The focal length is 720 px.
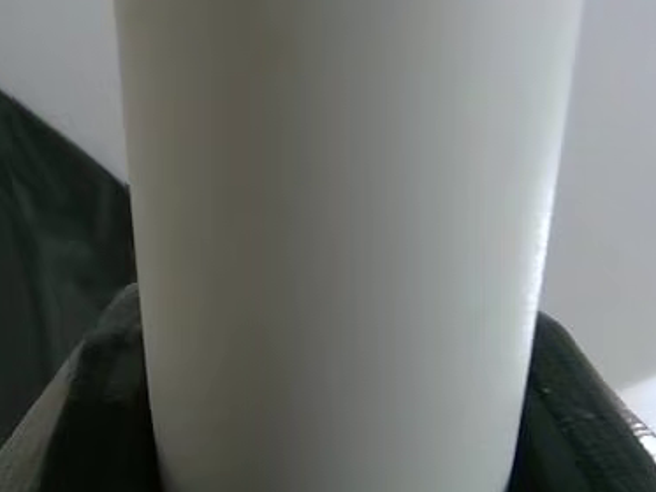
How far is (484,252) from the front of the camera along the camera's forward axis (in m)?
0.057

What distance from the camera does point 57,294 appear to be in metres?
0.457

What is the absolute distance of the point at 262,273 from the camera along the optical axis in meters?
0.054

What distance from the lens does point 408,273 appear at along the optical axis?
0.179 ft

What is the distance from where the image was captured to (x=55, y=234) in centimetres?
50.0

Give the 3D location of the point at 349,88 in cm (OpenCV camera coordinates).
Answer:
(0.1, -1.1, 5.2)

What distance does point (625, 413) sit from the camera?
2.61 inches

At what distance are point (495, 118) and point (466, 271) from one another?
0.038 ft

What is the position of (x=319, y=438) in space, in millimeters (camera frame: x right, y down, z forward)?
(-1, 15, 55)

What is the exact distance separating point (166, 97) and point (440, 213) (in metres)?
0.023

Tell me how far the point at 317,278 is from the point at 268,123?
0.47 inches

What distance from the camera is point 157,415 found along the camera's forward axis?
0.199ft

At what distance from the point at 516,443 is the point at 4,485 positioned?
44mm

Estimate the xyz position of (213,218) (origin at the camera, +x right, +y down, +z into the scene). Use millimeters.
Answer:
(-9, -2, 54)

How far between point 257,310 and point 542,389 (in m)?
0.029

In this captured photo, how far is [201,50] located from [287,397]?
0.027 m

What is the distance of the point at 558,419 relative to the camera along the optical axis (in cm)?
6.4

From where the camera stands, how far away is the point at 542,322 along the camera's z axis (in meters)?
0.076
